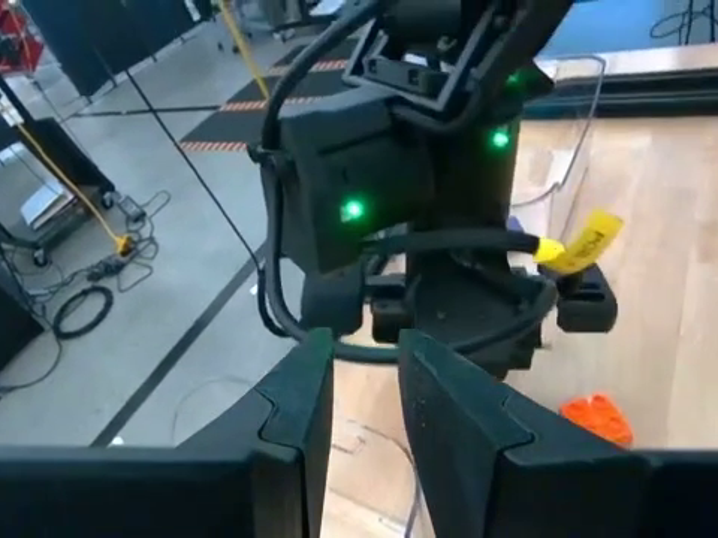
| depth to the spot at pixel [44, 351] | 193.9 cm |
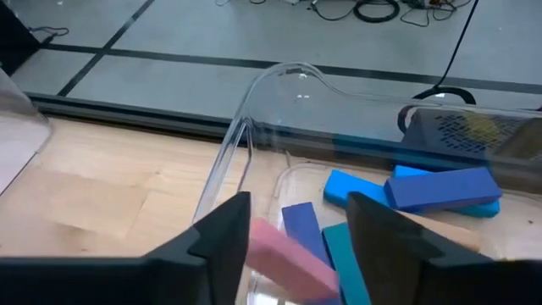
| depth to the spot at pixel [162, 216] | 24.5 cm |
